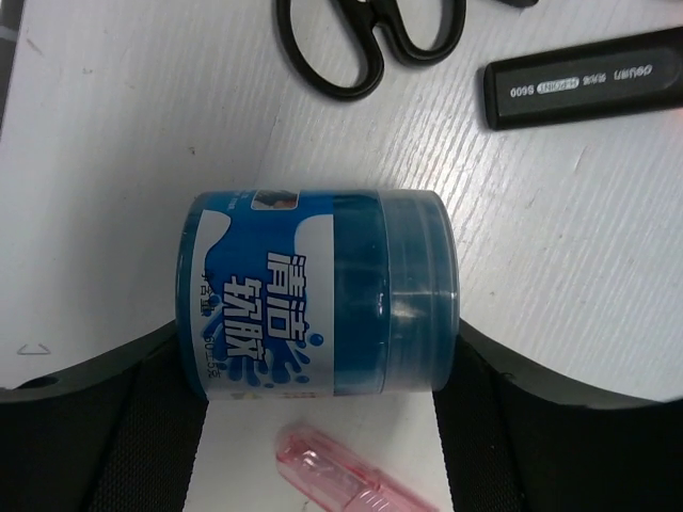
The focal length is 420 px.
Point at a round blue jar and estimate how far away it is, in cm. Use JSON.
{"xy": [314, 293], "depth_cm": 9.8}
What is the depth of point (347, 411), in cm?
17.8
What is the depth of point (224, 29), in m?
0.147
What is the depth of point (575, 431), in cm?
5.4
